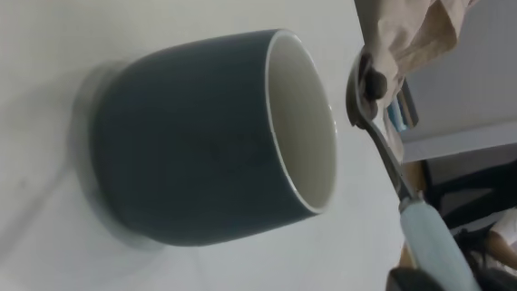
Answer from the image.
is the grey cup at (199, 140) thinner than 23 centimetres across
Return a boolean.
true

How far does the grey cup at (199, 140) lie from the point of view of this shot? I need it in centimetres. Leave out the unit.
21.1

